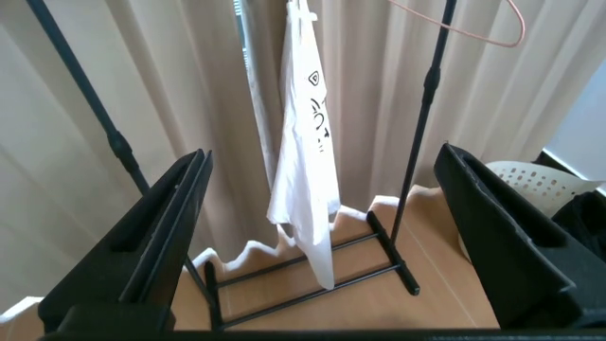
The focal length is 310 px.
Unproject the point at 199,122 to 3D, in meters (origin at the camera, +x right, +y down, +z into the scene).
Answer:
(-0.288, -0.133, 0.873)

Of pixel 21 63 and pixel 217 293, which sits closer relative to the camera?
pixel 21 63

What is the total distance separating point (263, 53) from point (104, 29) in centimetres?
35.5

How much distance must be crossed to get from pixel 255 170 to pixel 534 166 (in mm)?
1075

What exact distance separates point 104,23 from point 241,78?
0.32 m

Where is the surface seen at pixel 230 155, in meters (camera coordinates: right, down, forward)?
(-0.232, -0.046, 1.014)

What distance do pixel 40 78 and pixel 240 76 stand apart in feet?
1.48

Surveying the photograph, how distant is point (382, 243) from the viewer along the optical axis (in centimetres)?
135.5

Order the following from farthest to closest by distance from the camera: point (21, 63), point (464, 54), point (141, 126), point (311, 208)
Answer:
1. point (464, 54)
2. point (141, 126)
3. point (21, 63)
4. point (311, 208)

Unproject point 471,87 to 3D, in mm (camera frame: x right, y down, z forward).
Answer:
(606, -294, 1105)

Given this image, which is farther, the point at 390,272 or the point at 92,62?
the point at 390,272

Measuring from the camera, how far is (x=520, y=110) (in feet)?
4.37

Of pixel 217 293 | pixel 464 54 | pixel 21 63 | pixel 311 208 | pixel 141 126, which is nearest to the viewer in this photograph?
pixel 311 208

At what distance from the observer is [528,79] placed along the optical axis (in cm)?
120.7

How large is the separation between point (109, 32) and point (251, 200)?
0.71m

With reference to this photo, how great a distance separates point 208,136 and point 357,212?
0.82 meters

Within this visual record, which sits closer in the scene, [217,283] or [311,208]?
[311,208]

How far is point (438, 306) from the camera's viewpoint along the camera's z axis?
116.3 centimetres

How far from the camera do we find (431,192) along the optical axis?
1.55m

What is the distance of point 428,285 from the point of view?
1221 millimetres

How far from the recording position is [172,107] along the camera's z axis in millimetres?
784

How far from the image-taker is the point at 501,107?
50.33 inches

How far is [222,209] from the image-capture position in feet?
3.75
